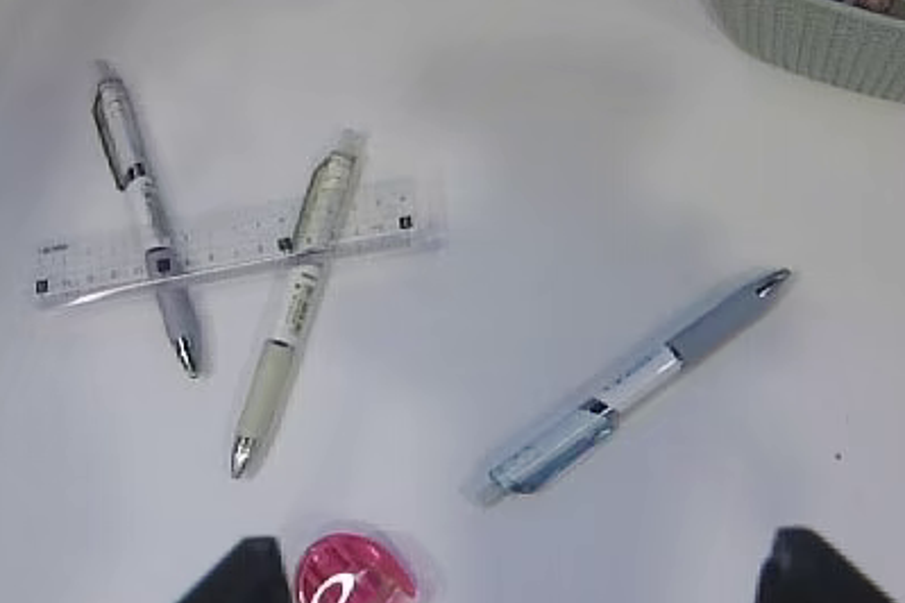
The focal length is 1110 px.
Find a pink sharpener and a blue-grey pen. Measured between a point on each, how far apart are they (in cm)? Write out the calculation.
Pink sharpener: at (357, 595), depth ≈ 40.0 cm
Blue-grey pen: at (595, 420), depth ≈ 41.5 cm
Offset in the image plane ≈ 10.6 cm
Depth offset = 41.5 − 40.0 = 1.5 cm
Straight-line distance = √(offset in the image plane² + depth offset²) = √(10.6² + 1.5²) = 10.7 cm
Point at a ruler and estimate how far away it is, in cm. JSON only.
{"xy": [241, 239], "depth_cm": 45.5}
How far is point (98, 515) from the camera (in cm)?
43.7
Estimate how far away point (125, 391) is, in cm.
45.0
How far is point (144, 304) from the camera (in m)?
0.458
